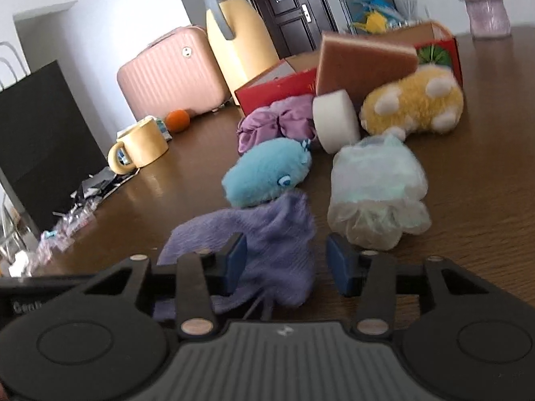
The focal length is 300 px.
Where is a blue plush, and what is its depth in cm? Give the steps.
Position in the image: (277, 164)
Edges: (222, 185), (311, 156)
Apparent span = sqrt((311 - 222)^2 + (185 - 156)^2) = 94 px
Physical span: about 8.8 cm
Distance from the camera = focal length * physical span / apparent span = 300 * 8.8 / 94 = 28.1 cm
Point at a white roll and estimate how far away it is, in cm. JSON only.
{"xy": [333, 111], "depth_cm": 27.2}
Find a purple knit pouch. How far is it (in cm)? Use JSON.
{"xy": [280, 229], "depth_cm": 16.1}
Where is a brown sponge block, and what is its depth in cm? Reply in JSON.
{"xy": [358, 64], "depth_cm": 27.3}
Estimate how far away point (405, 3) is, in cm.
215.8
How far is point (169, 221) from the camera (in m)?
0.318
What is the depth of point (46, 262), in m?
0.349
